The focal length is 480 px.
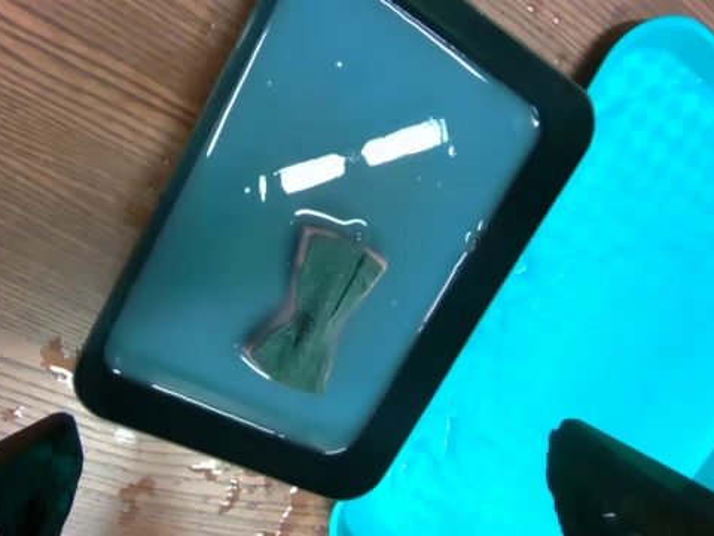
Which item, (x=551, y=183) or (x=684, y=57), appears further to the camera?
(x=684, y=57)

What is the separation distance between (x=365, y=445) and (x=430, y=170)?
0.583 feet

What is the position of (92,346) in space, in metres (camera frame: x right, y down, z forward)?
(-0.139, 0.041, 0.242)

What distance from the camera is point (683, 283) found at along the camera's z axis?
36.4 centimetres

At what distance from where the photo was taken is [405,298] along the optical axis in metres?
0.304

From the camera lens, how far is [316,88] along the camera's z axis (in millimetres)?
258

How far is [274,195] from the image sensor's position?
0.876 ft

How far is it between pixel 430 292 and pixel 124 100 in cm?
20.6

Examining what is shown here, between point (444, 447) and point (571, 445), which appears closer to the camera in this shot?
point (571, 445)

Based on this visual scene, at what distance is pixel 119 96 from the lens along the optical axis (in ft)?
0.779

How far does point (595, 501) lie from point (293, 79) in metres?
0.231

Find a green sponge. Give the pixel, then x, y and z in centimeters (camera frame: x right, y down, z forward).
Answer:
(314, 310), at (-2.4, 2.4, 26.9)

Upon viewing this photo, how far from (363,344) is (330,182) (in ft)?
0.339

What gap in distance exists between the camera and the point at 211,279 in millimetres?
269

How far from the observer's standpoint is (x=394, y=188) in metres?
0.284

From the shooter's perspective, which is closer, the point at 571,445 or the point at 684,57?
the point at 571,445

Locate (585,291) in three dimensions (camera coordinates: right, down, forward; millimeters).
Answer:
(155, 16, 343)

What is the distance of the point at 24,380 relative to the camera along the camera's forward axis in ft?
0.852
